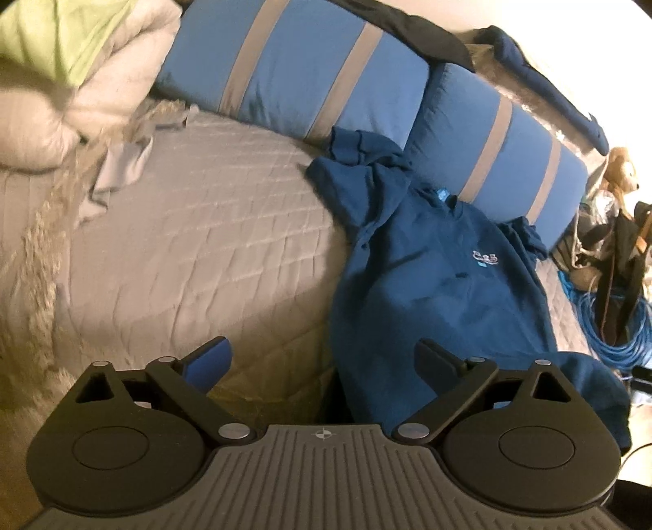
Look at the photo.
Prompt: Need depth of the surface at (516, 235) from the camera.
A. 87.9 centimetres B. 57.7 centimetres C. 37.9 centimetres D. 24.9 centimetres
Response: B

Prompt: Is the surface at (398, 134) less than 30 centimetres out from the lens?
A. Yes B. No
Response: B

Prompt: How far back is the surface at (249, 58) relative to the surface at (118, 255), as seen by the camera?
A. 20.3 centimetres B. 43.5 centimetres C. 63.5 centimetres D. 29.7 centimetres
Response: A

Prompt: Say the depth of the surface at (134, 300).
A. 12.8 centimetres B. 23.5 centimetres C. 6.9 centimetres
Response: B

